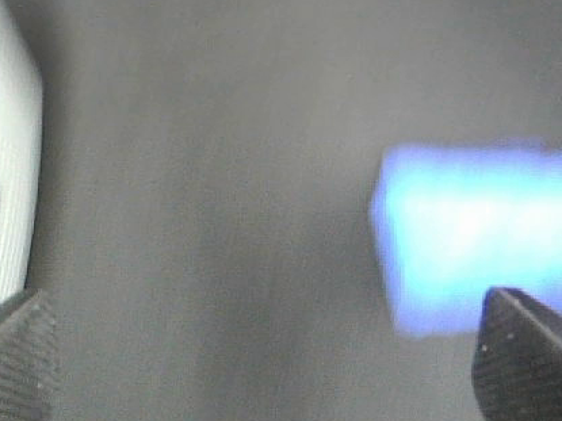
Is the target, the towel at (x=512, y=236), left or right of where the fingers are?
right
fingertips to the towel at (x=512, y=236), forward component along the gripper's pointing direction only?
approximately 0.354 m
